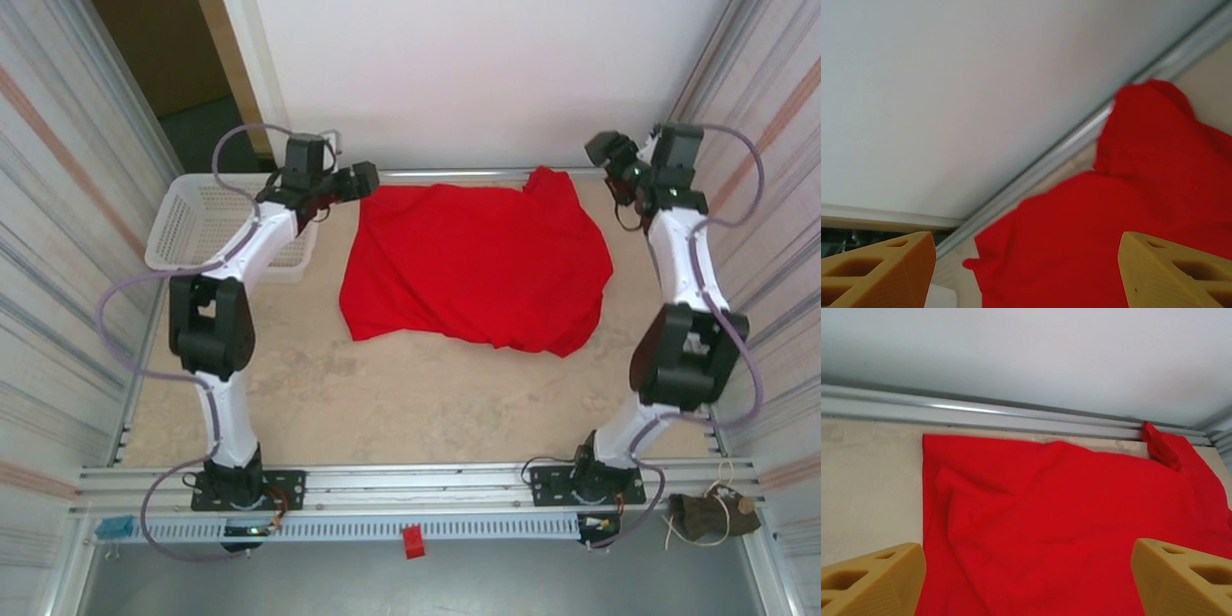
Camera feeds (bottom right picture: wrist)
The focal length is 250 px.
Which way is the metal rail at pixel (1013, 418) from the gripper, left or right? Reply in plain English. Left!
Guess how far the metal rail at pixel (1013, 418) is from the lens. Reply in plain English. 38.9 cm or so.
